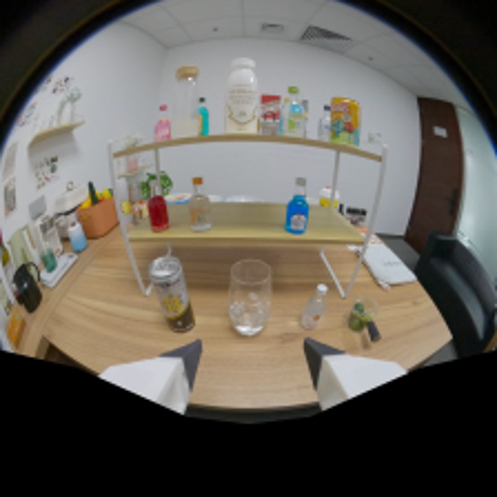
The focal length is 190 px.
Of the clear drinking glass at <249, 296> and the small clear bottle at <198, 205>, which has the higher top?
the small clear bottle

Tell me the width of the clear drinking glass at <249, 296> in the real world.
6.1 cm

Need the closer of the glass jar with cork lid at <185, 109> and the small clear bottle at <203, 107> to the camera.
the glass jar with cork lid

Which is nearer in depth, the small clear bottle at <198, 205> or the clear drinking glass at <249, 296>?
the clear drinking glass

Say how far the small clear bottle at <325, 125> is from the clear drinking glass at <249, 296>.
37.0 cm

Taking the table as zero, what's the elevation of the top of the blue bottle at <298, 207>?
25.0 cm

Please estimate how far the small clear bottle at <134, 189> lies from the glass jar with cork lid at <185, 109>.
58.9 cm

